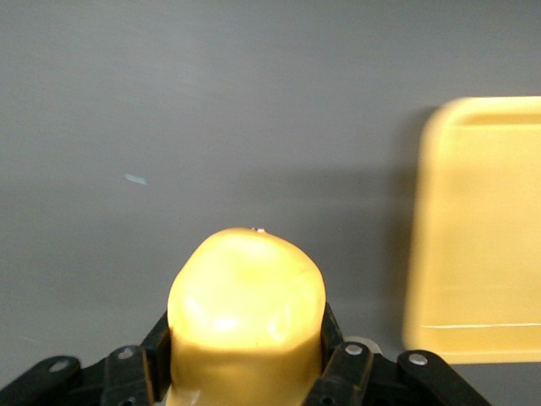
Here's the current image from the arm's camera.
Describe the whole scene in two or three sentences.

A smooth, rounded yellow object sits between the black jaws of a gripper at the bottom of the view. To the right, a yellow tray with rounded corners lies on a plain grey surface, partly cut off by the edge of the photo. A small pale mark is visible on the surface to the left.

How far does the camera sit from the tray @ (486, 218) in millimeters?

328 millimetres

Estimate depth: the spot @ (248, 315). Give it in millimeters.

128 millimetres

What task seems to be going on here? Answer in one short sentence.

A gripper seems to be holding a rounded object near a tray, perhaps to place it there.

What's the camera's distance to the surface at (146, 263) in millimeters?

341 millimetres

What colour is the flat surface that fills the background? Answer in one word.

Grey

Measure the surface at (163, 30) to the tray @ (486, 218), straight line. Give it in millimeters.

343 millimetres

